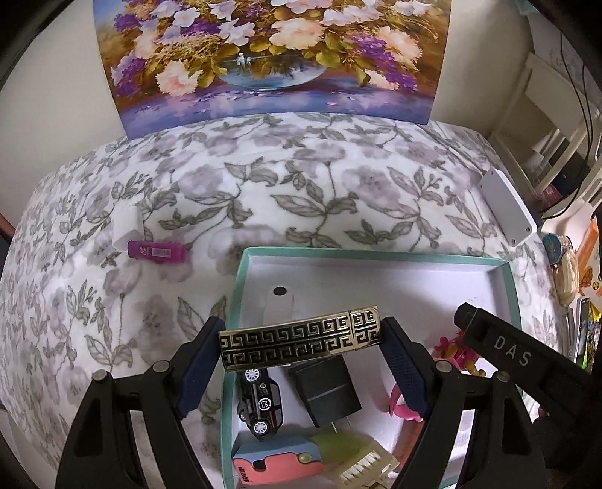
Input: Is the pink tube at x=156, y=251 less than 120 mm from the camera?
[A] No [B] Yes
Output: A
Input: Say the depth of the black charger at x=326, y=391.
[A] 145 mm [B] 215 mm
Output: A
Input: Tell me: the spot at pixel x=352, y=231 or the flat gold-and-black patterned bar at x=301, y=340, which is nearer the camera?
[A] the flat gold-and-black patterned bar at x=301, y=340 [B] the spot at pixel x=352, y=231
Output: A
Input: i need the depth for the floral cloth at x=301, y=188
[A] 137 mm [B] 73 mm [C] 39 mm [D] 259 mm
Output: D
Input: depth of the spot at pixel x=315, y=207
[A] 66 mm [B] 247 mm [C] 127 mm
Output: B
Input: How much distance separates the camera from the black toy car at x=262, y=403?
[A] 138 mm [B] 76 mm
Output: A
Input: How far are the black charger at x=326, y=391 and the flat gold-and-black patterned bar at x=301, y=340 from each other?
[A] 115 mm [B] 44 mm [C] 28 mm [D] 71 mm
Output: D
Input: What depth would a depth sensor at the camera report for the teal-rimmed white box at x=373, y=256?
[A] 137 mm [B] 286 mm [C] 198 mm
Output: C
